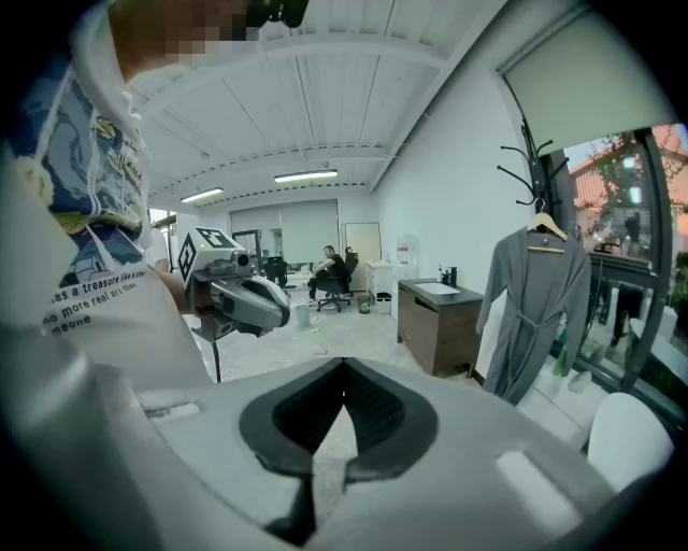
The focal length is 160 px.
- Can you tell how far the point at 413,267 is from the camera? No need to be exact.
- ~2.19 m
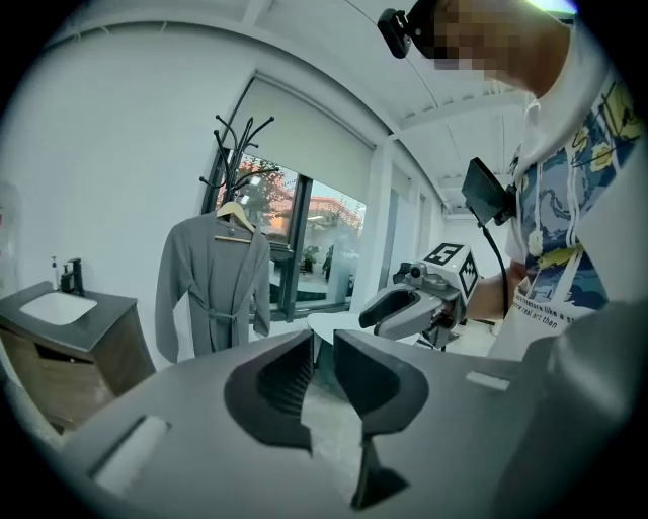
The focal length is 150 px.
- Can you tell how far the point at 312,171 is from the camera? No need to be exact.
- ~1.22 m
